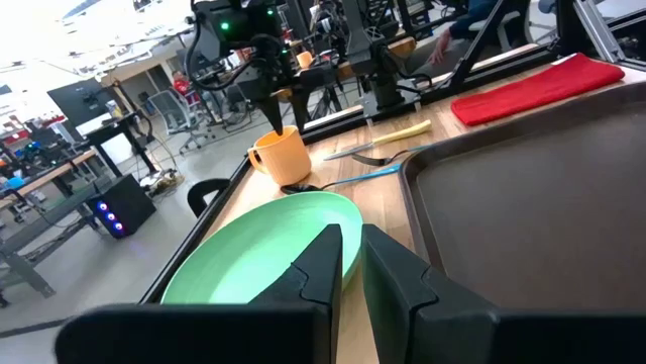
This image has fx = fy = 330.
Looking down from my wrist, is the tray at (526, 190) off to my left? Write 1 for yes and 0 for no.
0
tcp to the tray at (526, 190) along the approach axis, how far
Round it. Answer in a sentence.
Counting only the direction the gripper points, the tray at (526, 190) is ahead of the jaw tips by 0.24 m.
